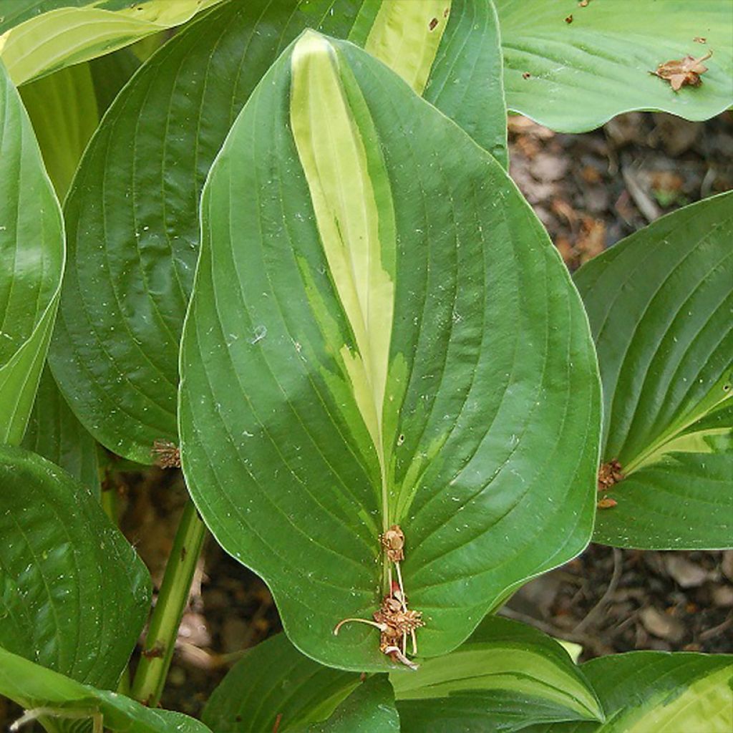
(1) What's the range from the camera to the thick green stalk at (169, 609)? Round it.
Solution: 47 cm
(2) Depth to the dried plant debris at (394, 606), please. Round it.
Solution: 37 cm
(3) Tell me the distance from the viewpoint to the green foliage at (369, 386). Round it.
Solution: 37 cm
